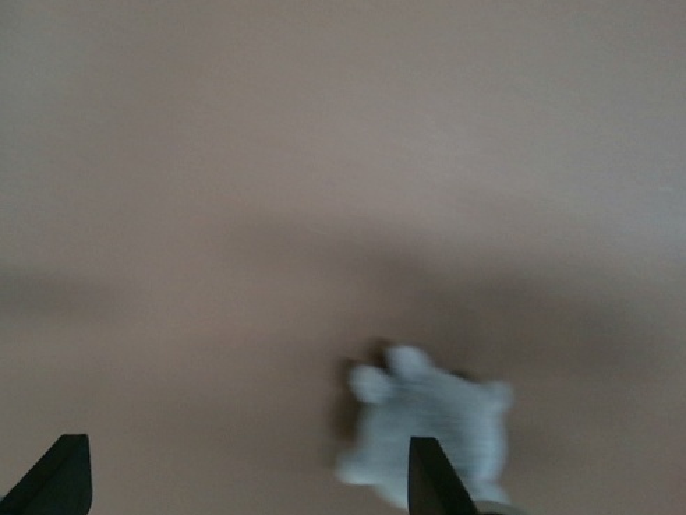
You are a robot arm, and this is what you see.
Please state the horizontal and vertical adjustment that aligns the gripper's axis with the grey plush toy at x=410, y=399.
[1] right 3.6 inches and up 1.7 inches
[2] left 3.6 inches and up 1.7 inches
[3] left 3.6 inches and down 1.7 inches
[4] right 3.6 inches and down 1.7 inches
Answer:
4
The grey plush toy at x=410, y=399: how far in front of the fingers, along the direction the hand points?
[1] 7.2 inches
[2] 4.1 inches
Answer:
1
